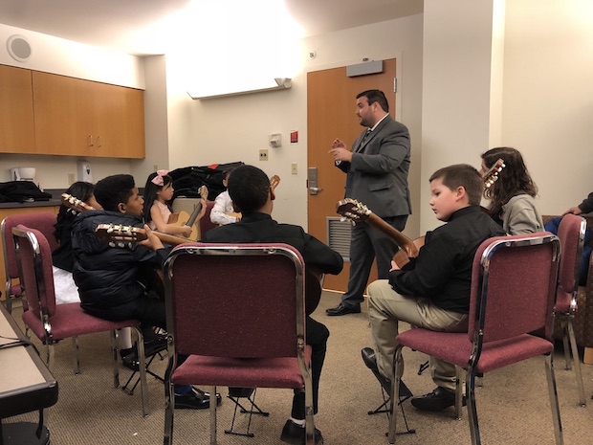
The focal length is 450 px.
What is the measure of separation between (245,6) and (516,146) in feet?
7.88

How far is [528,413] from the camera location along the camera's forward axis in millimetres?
1989

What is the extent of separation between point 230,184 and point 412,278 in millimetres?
728

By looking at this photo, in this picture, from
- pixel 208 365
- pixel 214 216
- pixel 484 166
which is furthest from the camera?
pixel 214 216

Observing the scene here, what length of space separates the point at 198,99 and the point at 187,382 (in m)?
4.24

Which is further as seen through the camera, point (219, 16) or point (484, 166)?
point (219, 16)

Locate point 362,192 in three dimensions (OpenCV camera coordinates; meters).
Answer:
(0.48, -0.22, 3.29)

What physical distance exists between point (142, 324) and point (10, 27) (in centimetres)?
360

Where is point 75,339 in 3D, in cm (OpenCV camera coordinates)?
(-121, 64, 246)

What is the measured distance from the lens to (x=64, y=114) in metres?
4.51

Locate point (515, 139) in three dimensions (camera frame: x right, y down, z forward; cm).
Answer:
(166, -63, 343)

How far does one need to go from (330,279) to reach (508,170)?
2318 mm

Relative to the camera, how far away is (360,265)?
11.4 ft

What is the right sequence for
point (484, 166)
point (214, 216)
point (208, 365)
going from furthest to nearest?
point (214, 216) → point (484, 166) → point (208, 365)

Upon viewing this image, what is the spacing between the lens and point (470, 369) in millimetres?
1364

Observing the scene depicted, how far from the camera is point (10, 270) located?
2.36 metres

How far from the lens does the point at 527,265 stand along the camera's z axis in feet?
4.54

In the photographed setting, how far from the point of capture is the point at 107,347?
2.90 meters

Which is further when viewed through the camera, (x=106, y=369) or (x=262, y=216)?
(x=106, y=369)

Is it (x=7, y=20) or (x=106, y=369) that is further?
(x=7, y=20)

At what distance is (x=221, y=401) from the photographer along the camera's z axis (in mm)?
2137

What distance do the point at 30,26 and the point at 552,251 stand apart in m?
4.59

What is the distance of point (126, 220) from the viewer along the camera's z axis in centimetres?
192
